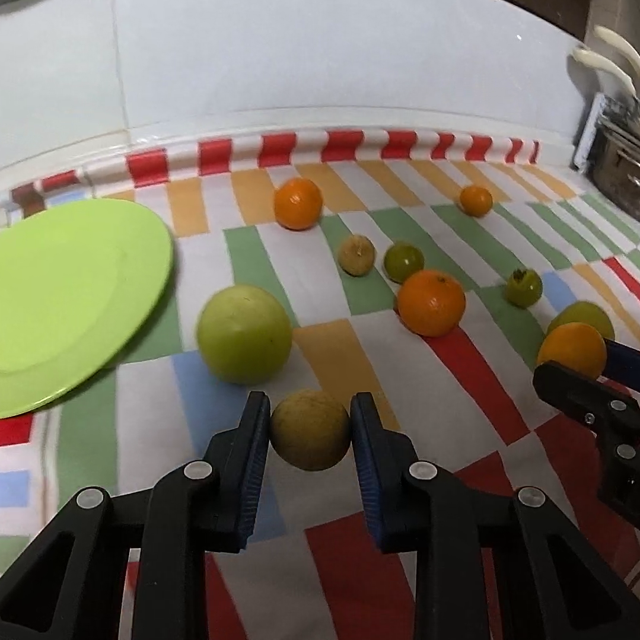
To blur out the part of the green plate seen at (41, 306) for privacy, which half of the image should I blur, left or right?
left
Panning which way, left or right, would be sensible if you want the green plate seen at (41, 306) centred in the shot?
left
